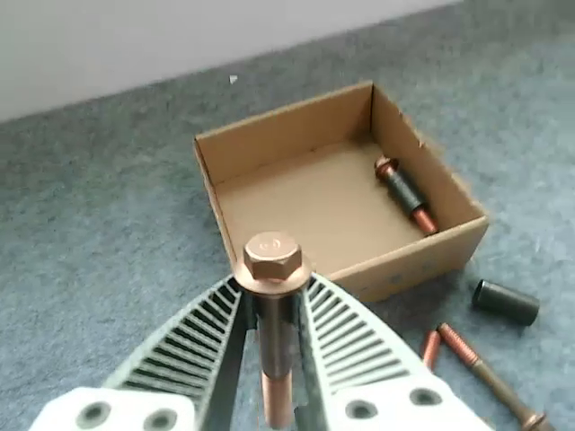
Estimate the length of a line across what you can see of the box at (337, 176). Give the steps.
True size ≈ 16.0 cm
Edge pixels: (313, 99), (377, 299)
Size in pixels = √((377 − 313)² + (299 − 99)²) = 210 px
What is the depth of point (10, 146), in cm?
41.1
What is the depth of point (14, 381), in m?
0.27
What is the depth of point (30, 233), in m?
0.34
